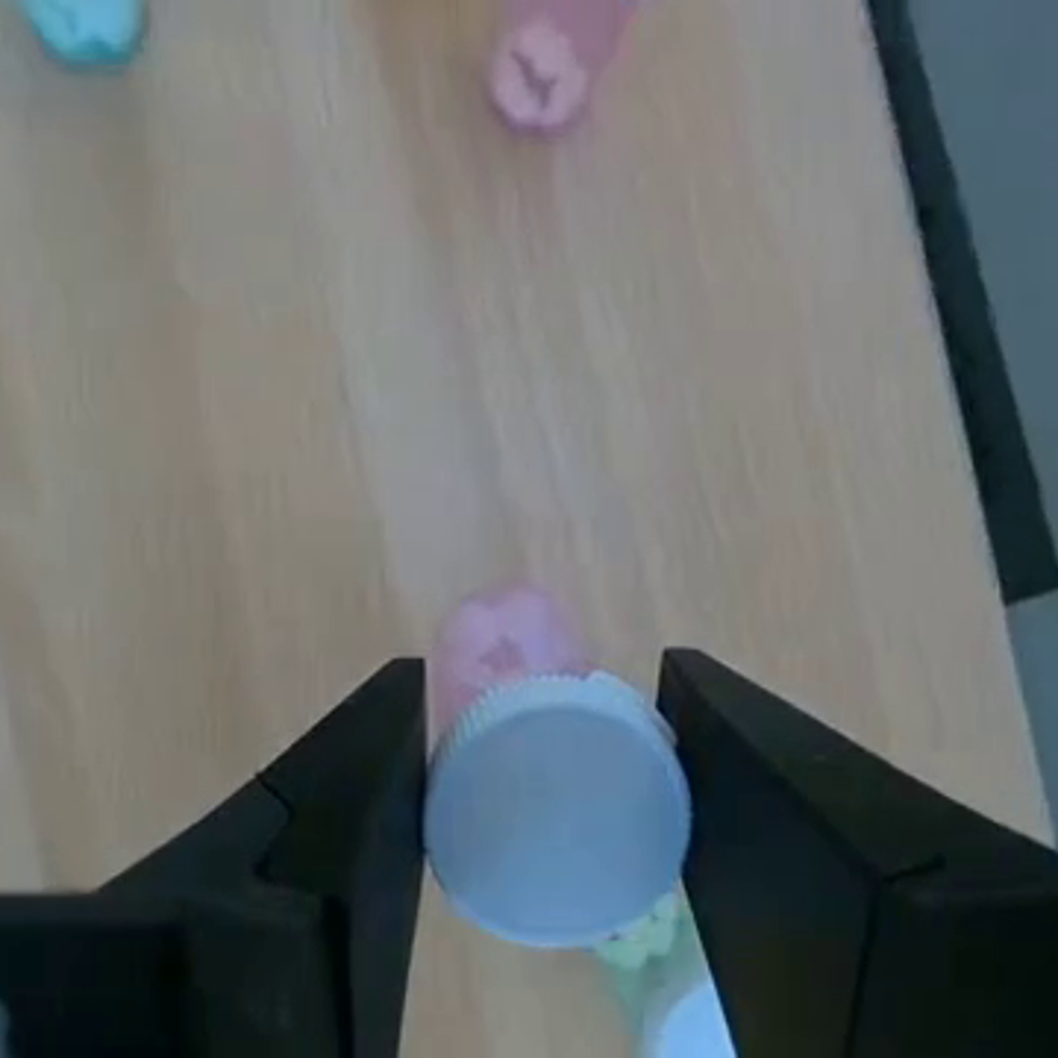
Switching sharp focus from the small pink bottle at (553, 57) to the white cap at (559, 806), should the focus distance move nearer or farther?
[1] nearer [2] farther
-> 1
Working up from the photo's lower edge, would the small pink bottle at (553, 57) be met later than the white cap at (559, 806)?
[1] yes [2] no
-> 1
